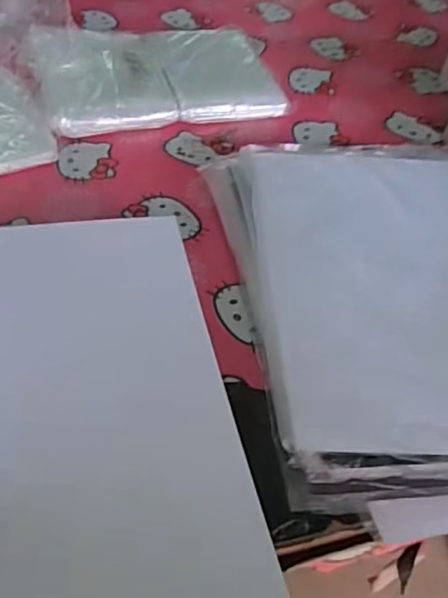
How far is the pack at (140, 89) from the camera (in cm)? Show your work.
Endpoints: (38, 82), (278, 82)
True size ≈ 34.2 cm
Size in pixels = 278 − 38 = 240 px
Focal length ≈ 570 px
Distance = focal length × true size / size in pixels = 570 × 34.2 / 240 = 81.2 cm
